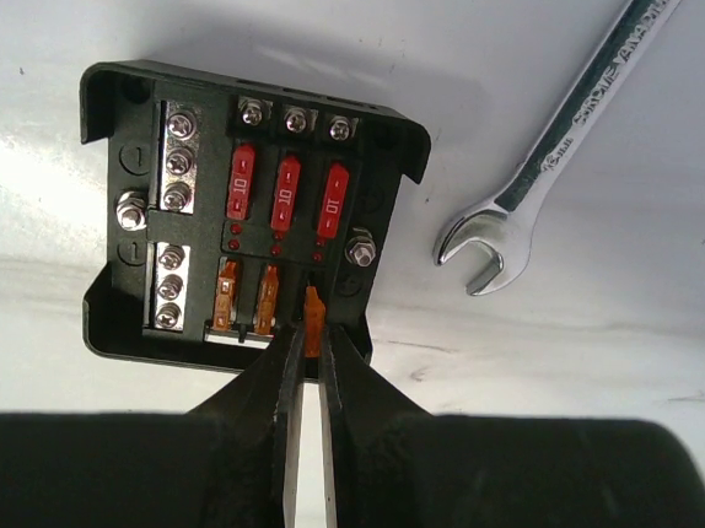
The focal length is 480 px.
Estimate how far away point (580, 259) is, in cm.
17.8
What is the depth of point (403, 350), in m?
0.191
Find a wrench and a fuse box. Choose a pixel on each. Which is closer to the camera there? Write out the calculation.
Wrench: pixel (498, 225), depth ≈ 16.5 cm
Fuse box: pixel (252, 190), depth ≈ 13.2 cm
Compare the depths: 13.2 < 16.5
Closer to the camera: fuse box
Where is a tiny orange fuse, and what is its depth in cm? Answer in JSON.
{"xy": [315, 308], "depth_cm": 14.3}
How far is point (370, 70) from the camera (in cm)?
14.6
